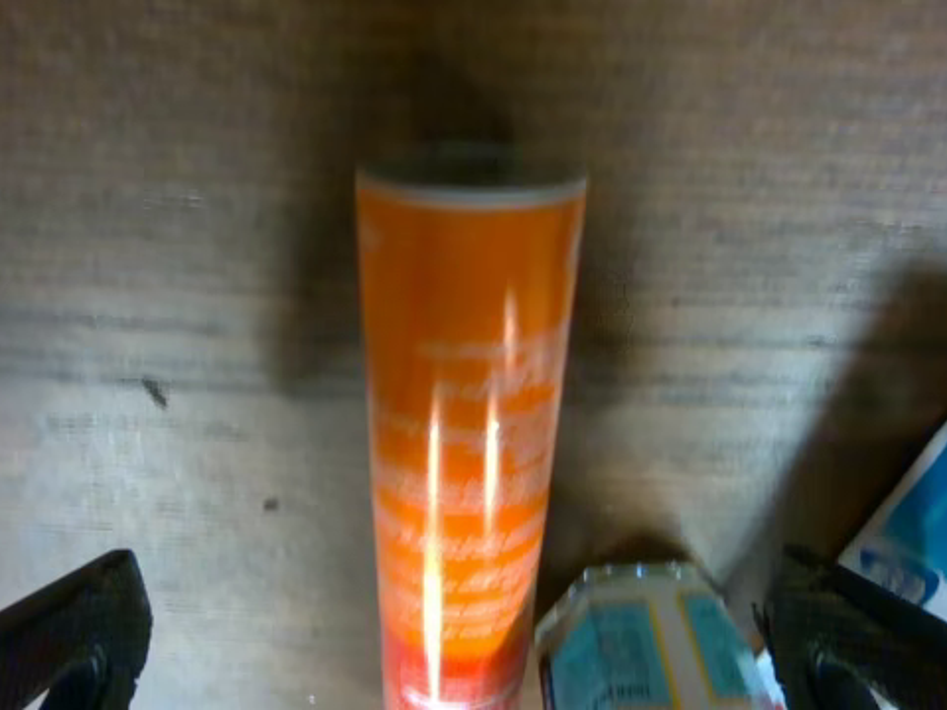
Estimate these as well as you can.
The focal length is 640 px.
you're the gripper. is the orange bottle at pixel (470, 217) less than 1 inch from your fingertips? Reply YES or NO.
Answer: NO
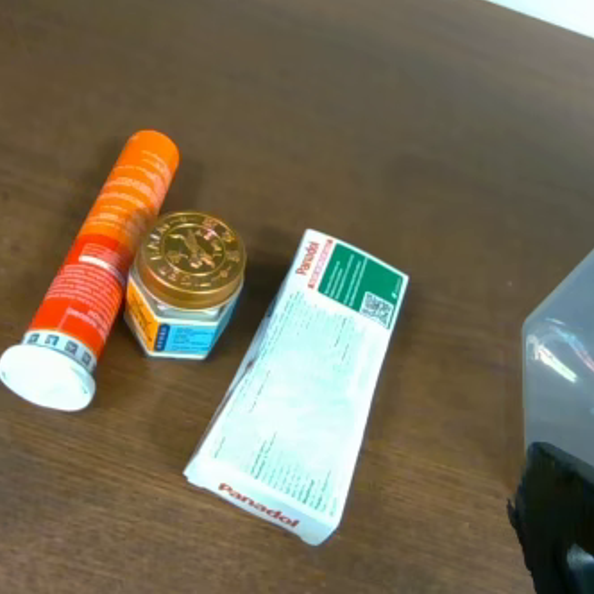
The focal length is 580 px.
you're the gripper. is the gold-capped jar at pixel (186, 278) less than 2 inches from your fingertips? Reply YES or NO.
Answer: NO
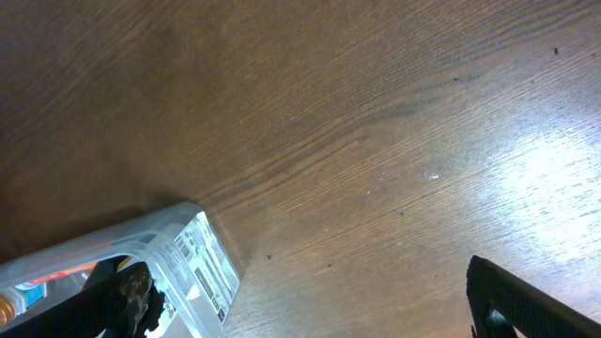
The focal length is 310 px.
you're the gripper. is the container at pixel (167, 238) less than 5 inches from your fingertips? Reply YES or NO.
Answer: NO
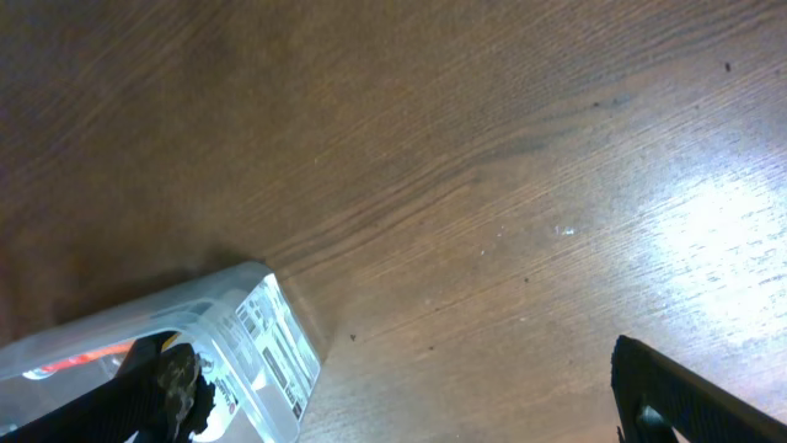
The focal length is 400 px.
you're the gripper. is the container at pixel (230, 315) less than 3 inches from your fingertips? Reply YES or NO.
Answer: NO
